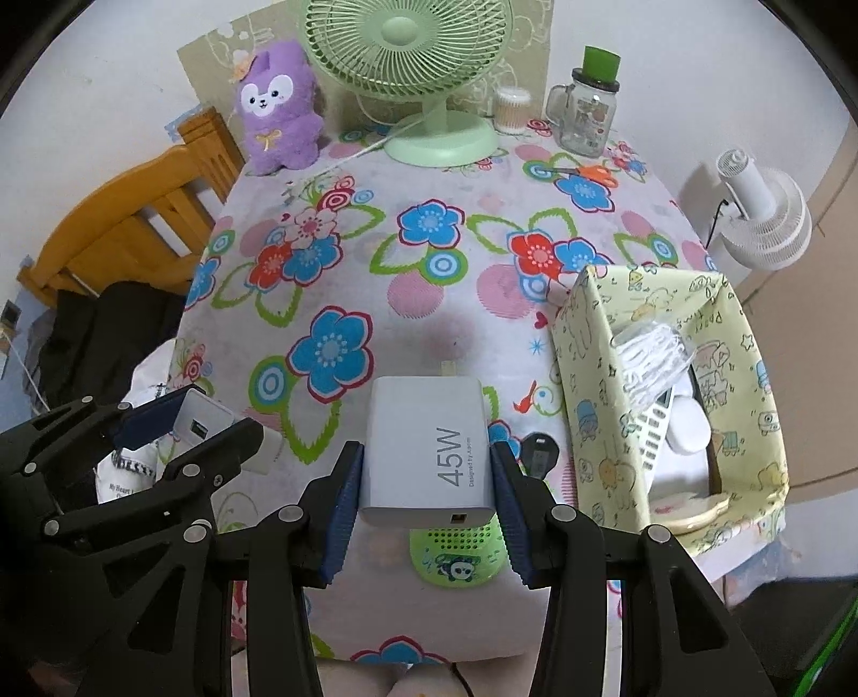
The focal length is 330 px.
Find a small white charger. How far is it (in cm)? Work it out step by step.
Pixel: (427, 475)
Endpoints: (364, 453), (488, 453)
Size in the image = 488 - 364 = 124 px
Real size ≈ 4.3 cm
Distance from the camera = focal length × real size / size in the image = 330 × 4.3 / 124 = 11.4 cm
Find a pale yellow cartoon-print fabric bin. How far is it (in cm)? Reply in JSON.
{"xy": [609, 296], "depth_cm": 21.4}
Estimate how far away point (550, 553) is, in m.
0.07
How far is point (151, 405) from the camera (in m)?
0.12
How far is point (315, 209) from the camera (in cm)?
37.8
